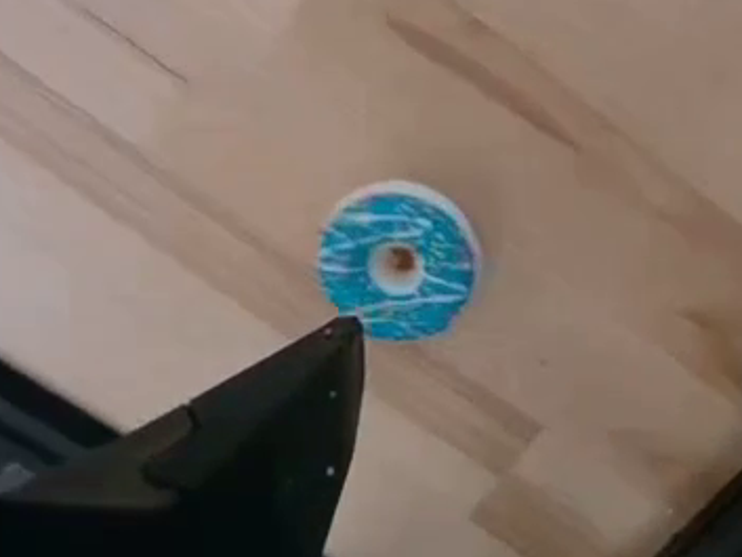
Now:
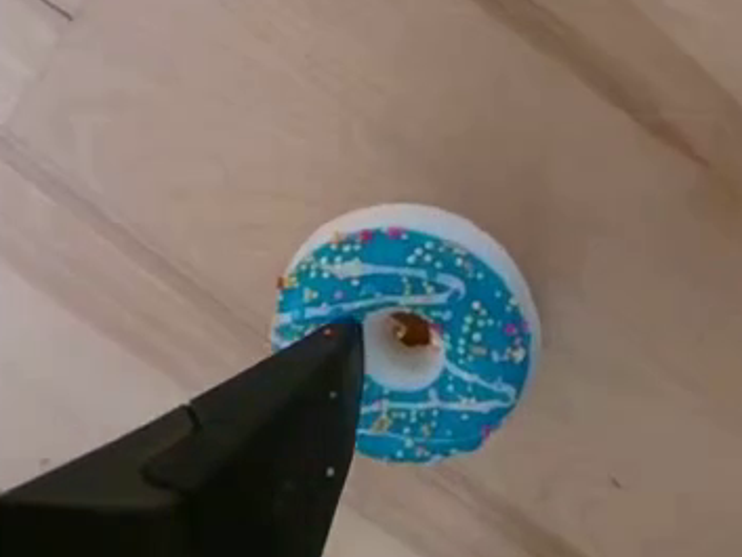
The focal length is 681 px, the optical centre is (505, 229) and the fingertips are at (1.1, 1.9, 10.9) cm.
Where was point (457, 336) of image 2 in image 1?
[428, 255]
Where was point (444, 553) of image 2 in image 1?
[428, 417]
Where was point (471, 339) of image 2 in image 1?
[437, 257]
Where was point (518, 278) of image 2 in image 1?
[464, 220]
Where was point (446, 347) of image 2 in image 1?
[423, 264]
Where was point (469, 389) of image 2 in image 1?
[438, 288]
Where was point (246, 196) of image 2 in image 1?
[300, 183]
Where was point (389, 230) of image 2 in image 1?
[386, 194]
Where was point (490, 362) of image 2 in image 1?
[450, 270]
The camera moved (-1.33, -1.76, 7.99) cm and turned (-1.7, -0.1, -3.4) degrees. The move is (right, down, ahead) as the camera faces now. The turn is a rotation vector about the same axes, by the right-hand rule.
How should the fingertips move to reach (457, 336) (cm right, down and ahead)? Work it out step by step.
In image 1: (428, 255)
Lens distortion: small
Corrected for the turn = (428, 255) rotated by (1.7, 0.1, 3.4) degrees = (428, 230)
Disparity in y = 230 - 336 = -106 px
Pixels from centre = 230 - 229 = 1 px
Depth = (focal length × move down - pixels from centre × move ahead) / disparity = (681 × (-1.76) - 1 × 7.99) / (-106) = (-1198.56 - 7.99) / (-106) = -1206.55 / (-106) = 11.4 cm
Right of the camera = (x - centre x) × depth / focal length = (457 - 505) × 11.4 / 681 = -0.8 cm
Down from the camera = (y - centre y) × depth / focal length = (336 - 229) × 11.4 / 681 = 1.8 cm
From the fingertips = (right, down, depth) - fingertips = (-0.8, 1.8, 11.4) - (1.1, 1.9, 10.9) = (-1.9, -0.1, 0.5) cm
Between the fingers? yes
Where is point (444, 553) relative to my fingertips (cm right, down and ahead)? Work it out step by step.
In image 1: (428, 417)
Lens distortion: small
Corrected for the turn = (428, 417) rotated by (1.7, 0.1, 3.4) degrees = (419, 391)
Disparity in y = 391 - 553 = -162 px
Pixels from centre = 391 - 229 = 162 px
Depth = (focal length × move down - pixels from centre × move ahead) / disparity = (681 × (-1.76) - 162 × 7.99) / (-162) = (-1198.56 - 1294.38) / (-162) = -2492.94 / (-162) = 15.4 cm
Right of the camera = (x - centre x) × depth / focal length = (444 - 505) × 15.4 / 681 = -1.4 cm
Down from the camera = (y - centre y) × depth / focal length = (553 - 229) × 15.4 / 681 = 7.3 cm
From the fingertips = (right, down, depth) - fingertips = (-1.4, 7.3, 15.4) - (1.1, 1.9, 10.9) = (-2.5, 5.4, 4.5) cm
Between the fingers? no
